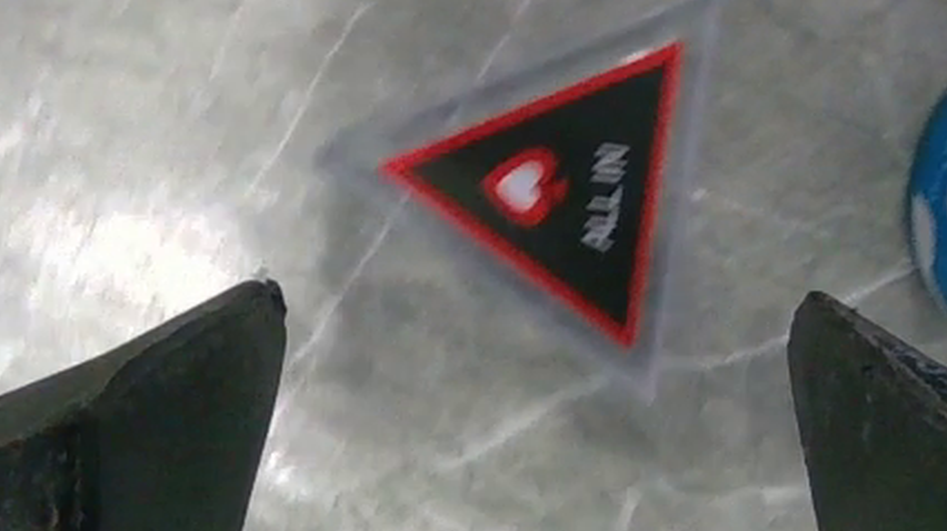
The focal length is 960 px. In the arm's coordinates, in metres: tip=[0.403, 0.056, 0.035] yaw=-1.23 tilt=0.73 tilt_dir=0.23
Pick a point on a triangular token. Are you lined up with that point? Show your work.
Triangular token: pixel (543, 167)
Going straight down, the gripper lands at: (526, 281)
Error right in the picture: about 0.003 m
Error up in the picture: about 0.019 m
Picture right, in the arm's axes = (cos(yaw), sin(yaw)) = (cos(-1.23), sin(-1.23)) = (0.334, -0.942)
Picture up, in the arm's axes = (-sin(yaw), cos(yaw)) = (0.942, 0.334)
Move = error right * picture right + error up * picture up = 0.003 * (0.334, -0.942) + 0.019 * (0.942, 0.334) = (0.019, 0.004) m
Goal = tip + move = (0.403, 0.056) + (0.019, 0.004) = (0.422, 0.060) m
Length of the move = sqrt(0.019^2 + 0.004^2) = 0.019 m
Lined up (within 0.02 m)? 0.019 < 0.02, so yes
